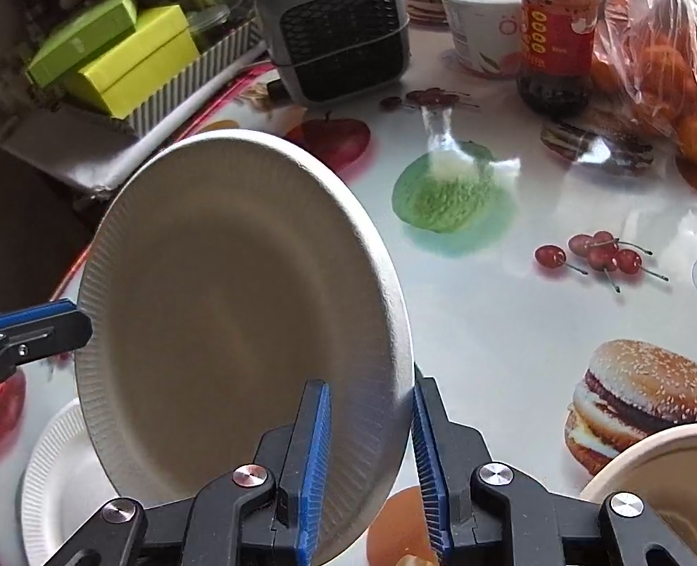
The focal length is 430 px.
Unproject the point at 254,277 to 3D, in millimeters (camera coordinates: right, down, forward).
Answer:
(-34, -2, 156)

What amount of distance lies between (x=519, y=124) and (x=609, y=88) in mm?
89

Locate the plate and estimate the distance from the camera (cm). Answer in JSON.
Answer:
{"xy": [233, 309], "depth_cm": 16.3}

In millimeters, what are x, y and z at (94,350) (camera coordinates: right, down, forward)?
(-123, 33, 182)

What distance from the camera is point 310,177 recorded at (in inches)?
5.34

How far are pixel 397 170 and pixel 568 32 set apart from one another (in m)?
0.168

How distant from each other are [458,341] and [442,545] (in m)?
0.171

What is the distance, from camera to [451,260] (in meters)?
0.259

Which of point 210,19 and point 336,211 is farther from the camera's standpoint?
point 210,19

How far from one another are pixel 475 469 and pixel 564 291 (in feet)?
0.601

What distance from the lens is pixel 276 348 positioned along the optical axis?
0.152 metres

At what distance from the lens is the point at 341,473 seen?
4.73 inches

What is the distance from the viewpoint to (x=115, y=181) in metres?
0.440

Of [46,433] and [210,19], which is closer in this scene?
[46,433]

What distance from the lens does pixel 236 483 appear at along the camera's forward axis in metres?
0.077

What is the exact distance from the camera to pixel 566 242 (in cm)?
24.5

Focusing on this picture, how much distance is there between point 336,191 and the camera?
132 millimetres

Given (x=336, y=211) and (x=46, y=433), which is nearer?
(x=336, y=211)
